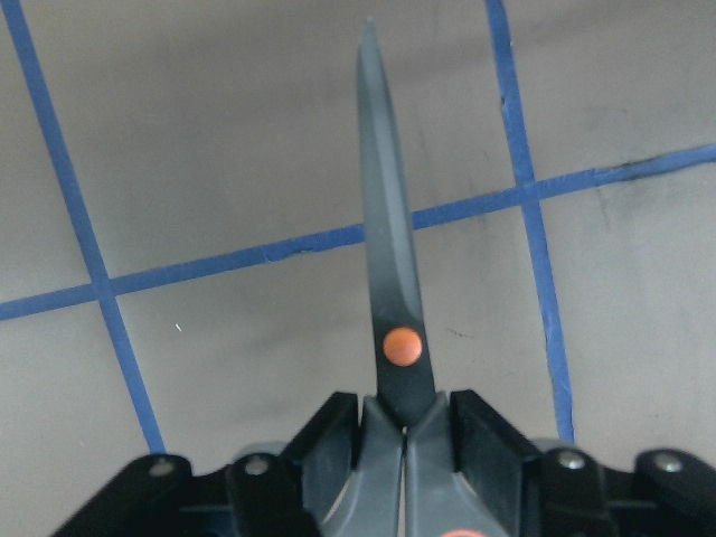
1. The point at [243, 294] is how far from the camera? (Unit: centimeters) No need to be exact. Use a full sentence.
Along the camera's viewing axis, the point at [243, 294] is 29 centimeters out.
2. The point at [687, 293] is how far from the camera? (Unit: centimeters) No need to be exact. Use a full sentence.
Along the camera's viewing axis, the point at [687, 293] is 29 centimeters out.
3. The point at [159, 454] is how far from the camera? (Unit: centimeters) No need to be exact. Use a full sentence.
Along the camera's viewing axis, the point at [159, 454] is 10 centimeters out.
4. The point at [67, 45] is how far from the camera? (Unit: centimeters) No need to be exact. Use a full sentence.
Along the camera's viewing axis, the point at [67, 45] is 27 centimeters out.
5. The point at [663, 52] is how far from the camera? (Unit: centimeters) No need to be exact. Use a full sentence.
Along the camera's viewing axis, the point at [663, 52] is 27 centimeters out.
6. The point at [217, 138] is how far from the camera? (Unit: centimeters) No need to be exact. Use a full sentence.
Along the camera's viewing axis, the point at [217, 138] is 28 centimeters out.
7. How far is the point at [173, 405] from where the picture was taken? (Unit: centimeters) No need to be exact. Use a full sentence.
The point at [173, 405] sits 30 centimeters from the camera.
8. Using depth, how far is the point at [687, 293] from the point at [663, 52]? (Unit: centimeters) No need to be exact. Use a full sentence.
The point at [687, 293] and the point at [663, 52] sit about 13 centimeters from each other.
